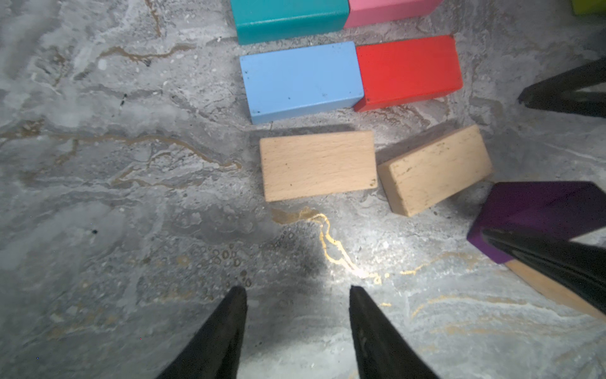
TCP delta to the purple block at x=522, y=204: right by 4.9 in, up by 0.9 in, forward by 1.4 in
TCP delta to the red block at x=411, y=70: right by 2.4 in, up by 3.4 in, forward by 2.6 in
TCP delta to the pink block at x=360, y=13: right by 1.3 in, up by 4.4 in, forward by 3.1 in
TCP delta to the wood block at x=327, y=163: right by 0.6 in, up by 1.8 in, forward by 1.4 in
